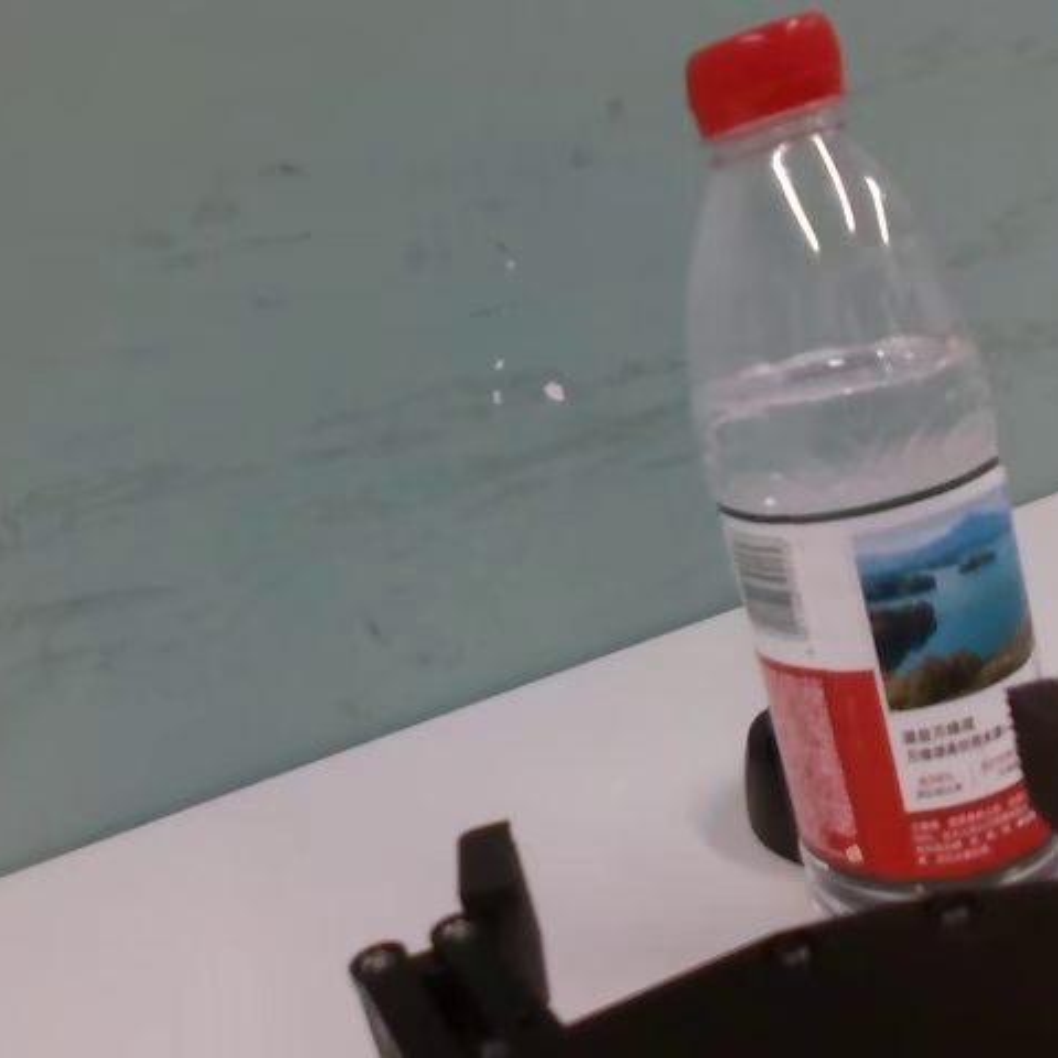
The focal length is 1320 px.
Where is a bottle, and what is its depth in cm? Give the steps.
Location: (860, 472)
Edge pixels: (711, 487), (994, 431)
Size in the image = sqrt((994 - 711)**2 + (487 - 431)**2) = 288 px
Real size ~ 6.1 cm
Depth = focal length * real size / size in the image = 1320 * 6.1 / 288 = 28.0 cm
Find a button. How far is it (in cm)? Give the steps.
Location: (765, 781)
Edge pixels: (751, 722), (778, 856)
Size in the image = sqrt((778 - 751)**2 + (856 - 722)**2) = 137 px
Real size ~ 4.1 cm
Depth = focal length * real size / size in the image = 1320 * 4.1 / 137 = 39.5 cm
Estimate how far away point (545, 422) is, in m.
0.580
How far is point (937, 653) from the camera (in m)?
0.285
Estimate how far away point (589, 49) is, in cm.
55.7
